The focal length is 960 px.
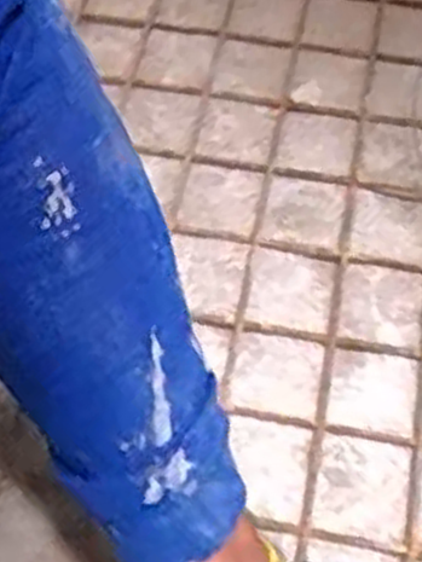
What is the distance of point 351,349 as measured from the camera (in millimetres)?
568

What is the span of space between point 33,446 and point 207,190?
0.191 m

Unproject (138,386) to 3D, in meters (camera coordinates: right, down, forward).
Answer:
(-0.027, 0.038, 0.366)

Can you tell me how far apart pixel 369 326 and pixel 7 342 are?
0.875 feet

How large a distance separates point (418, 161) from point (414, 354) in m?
0.134

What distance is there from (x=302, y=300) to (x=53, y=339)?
0.847 ft

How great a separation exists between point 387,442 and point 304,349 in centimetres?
7.0

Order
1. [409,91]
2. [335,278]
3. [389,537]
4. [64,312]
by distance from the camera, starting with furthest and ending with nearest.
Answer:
1. [409,91]
2. [335,278]
3. [389,537]
4. [64,312]

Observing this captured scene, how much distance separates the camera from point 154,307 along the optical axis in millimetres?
366

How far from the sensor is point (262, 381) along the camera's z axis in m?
0.564

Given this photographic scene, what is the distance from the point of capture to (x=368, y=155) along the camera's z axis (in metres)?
0.636

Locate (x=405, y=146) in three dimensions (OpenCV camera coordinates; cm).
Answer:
(13.0, -8.9, 63.1)

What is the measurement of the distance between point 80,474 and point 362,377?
0.231m

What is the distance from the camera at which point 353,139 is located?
64.2cm

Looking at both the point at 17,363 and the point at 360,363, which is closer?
the point at 17,363

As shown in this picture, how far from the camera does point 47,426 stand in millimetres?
377

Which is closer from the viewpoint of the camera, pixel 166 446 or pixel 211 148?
pixel 166 446

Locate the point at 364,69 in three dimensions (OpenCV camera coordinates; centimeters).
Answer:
(11.0, -15.0, 66.5)

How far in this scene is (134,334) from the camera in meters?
0.363

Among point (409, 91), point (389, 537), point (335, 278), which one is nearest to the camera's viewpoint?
point (389, 537)

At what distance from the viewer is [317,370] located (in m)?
0.565

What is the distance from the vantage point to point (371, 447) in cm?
54.0
